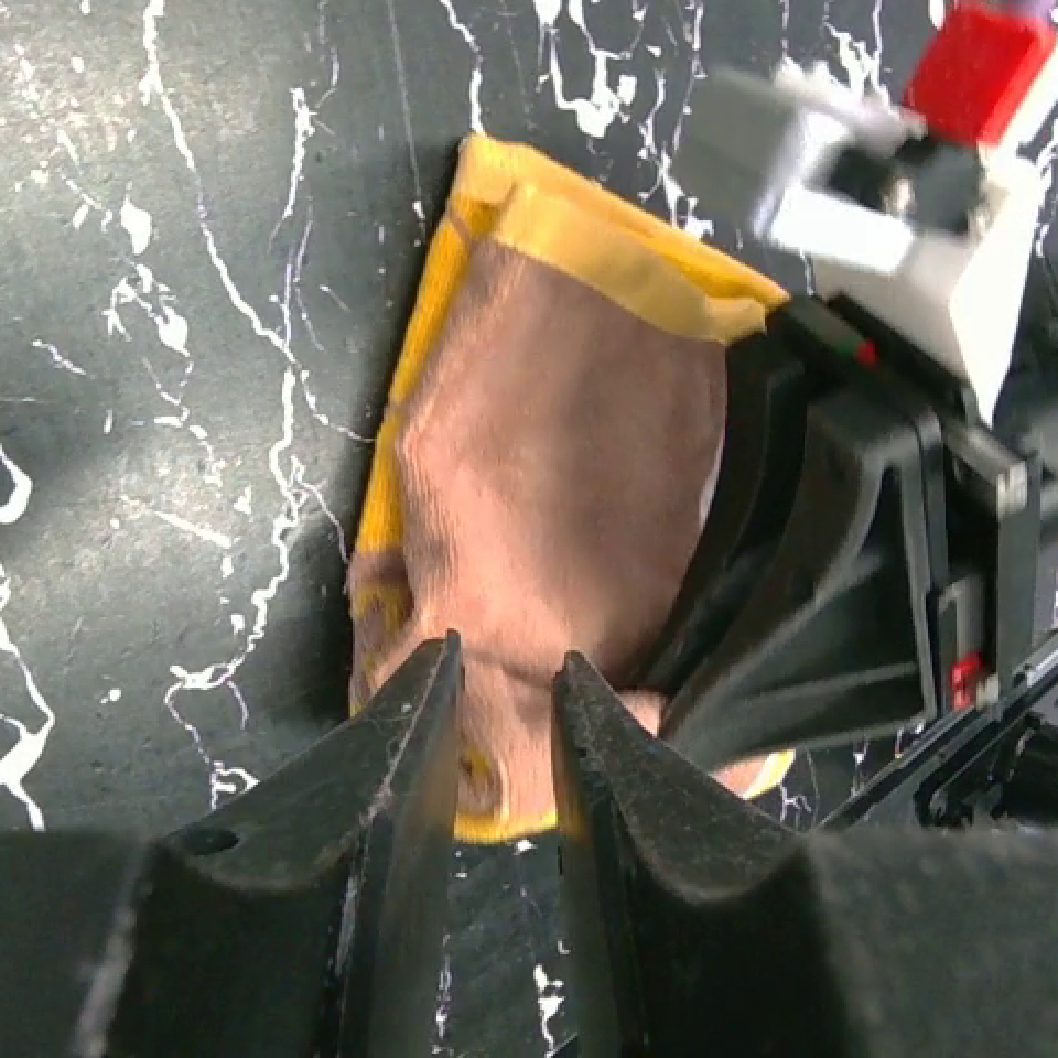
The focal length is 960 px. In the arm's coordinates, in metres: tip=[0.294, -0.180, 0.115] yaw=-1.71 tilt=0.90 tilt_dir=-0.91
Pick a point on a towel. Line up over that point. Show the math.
Towel: at (554, 424)
Where the gripper would land: (227, 529)
Error right in the picture ≈ 0.084 m
Error up in the picture ≈ 0.018 m
Picture right, in the arm's axes = (cos(yaw), sin(yaw)) = (cos(-1.71), sin(-1.71)) = (-0.139, -0.990)
Picture up, in the arm's axes = (-sin(yaw), cos(yaw)) = (0.990, -0.139)
Move = error right × picture right + error up × picture up = 0.084 × (-0.139, -0.990) + 0.018 × (0.990, -0.139) = (0.006, -0.086) m
Target = tip + move = (0.294, -0.180) + (0.006, -0.086) = (0.300, -0.266) m
Distance to move = √(0.006² + (-0.086)²) = 0.086 m
Lined up already (within 0.02 m)? 0.086 ≥ 0.02, so no
